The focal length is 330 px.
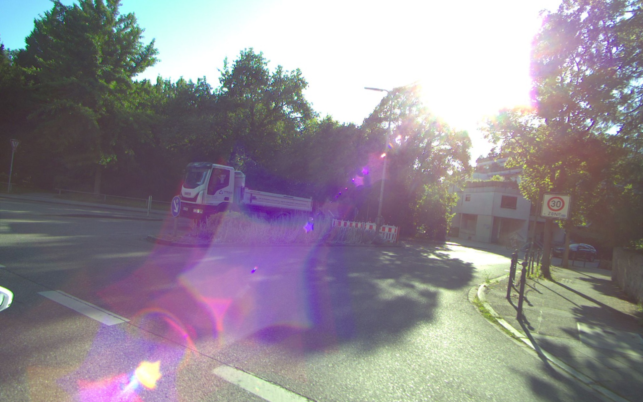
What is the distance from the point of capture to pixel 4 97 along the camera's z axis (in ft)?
65.9

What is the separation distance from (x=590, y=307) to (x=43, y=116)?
2765 cm

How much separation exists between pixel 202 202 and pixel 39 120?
56.7 feet

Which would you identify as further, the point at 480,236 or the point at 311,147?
the point at 480,236

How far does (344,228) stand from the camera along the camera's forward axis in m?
16.4

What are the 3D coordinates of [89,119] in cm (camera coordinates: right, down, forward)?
(-1432, -534, 2029)

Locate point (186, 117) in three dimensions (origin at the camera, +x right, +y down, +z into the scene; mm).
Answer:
(-9797, -6398, 23750)

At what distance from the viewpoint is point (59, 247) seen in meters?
7.11

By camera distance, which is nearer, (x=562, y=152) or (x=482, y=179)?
(x=562, y=152)

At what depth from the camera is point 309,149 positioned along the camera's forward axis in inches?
988

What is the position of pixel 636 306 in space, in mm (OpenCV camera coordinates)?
(8298, 2447, 8750)

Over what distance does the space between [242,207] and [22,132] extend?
58.4 ft

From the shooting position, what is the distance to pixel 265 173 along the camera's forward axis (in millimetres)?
25646

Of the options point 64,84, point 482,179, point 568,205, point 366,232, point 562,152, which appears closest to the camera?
point 562,152

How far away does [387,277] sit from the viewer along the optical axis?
884 cm

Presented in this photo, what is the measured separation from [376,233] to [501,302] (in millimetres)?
10977

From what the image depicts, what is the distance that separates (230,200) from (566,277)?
50.4 ft

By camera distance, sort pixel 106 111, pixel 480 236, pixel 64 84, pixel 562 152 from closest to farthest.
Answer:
pixel 562 152 < pixel 64 84 < pixel 106 111 < pixel 480 236

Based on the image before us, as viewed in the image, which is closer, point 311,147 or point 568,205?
point 568,205

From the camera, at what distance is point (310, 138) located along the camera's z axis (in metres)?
25.0

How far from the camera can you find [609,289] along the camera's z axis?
12.1 m

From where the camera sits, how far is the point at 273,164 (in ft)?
110

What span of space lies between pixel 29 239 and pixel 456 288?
10.4 metres
